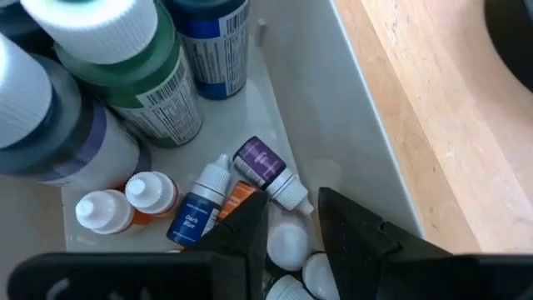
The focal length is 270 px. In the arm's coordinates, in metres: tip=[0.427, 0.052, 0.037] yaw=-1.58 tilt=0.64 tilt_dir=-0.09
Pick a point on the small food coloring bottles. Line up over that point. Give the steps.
Small food coloring bottles: pixel (264, 164)
Spot straight below the gripper: (287, 201)
Error right in the picture ~ -0.011 m
Error up in the picture ~ 0.017 m
Picture right, in the arm's axes = (cos(yaw), sin(yaw)) = (cos(-1.58), sin(-1.58)) = (-0.009, -1.000)
Picture up, in the arm's axes = (-sin(yaw), cos(yaw)) = (1.000, -0.009)
Move = error right * picture right + error up * picture up = -0.011 * (-0.009, -1.000) + 0.017 * (1.000, -0.009) = (0.017, 0.011) m
Target = tip + move = (0.427, 0.052) + (0.017, 0.011) = (0.444, 0.063) m
Length of the move = sqrt(0.017**2 + 0.011**2) = 0.02025 m
Lined up before the move (within 0.02 m)? 0.02025 >= 0.02, so no
